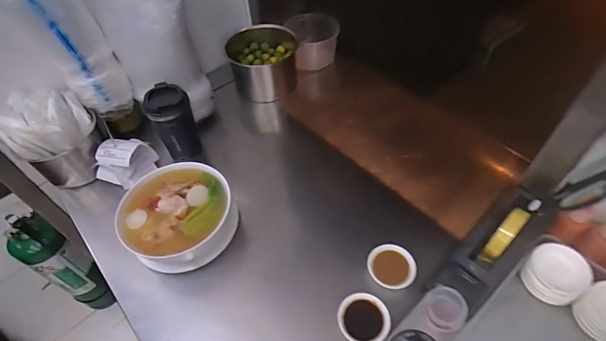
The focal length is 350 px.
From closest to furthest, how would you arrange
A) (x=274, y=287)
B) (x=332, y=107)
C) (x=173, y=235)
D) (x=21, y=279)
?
(x=173, y=235)
(x=332, y=107)
(x=274, y=287)
(x=21, y=279)

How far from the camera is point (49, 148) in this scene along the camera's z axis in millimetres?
652

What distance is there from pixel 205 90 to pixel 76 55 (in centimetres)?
24.8

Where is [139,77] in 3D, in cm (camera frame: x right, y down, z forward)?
(-36.1, -20.5, 77.9)

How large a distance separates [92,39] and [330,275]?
778 mm

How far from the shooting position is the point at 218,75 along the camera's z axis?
89.9 cm

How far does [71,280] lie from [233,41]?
2.784 ft

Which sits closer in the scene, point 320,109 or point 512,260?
point 512,260

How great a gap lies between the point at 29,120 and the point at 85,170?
13.5cm

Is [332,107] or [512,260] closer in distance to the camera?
[512,260]

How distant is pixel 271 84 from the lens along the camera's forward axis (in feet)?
2.742

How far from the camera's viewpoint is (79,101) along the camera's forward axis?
27.64 inches

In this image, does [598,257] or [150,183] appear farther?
[150,183]

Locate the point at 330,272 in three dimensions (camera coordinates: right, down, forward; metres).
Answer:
(0.075, 0.282, 0.972)

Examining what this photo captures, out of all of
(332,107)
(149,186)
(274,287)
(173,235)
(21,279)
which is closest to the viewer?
(173,235)

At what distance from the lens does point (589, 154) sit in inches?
18.23

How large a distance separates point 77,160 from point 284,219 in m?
0.470

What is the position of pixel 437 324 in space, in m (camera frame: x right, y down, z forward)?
(0.196, 0.224, 0.515)

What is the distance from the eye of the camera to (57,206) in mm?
858

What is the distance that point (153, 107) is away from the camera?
649mm

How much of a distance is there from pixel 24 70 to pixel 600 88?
0.872 m

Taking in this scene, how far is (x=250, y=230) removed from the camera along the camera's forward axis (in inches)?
37.32

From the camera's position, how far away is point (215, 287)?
1.061 meters
